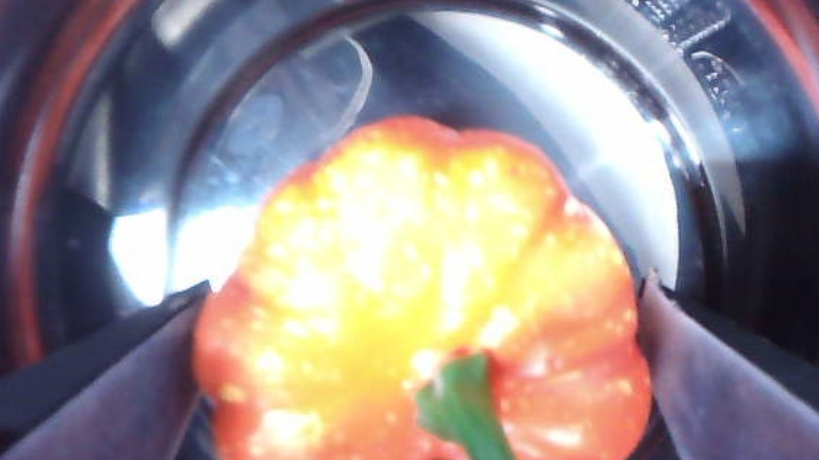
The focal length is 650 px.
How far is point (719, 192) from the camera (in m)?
0.17
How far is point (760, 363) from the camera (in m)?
0.09
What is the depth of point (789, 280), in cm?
14.8
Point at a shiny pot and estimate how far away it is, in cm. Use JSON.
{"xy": [767, 112], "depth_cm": 15.1}
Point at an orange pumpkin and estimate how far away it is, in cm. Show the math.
Position in the image: (390, 259)
Edge pixels: (200, 318), (636, 318)
Apparent size = 636 - 200 = 436 px
Real size: about 6.9 cm
Depth = focal length * real size / apparent size = 650 * 6.9 / 436 = 10.3 cm
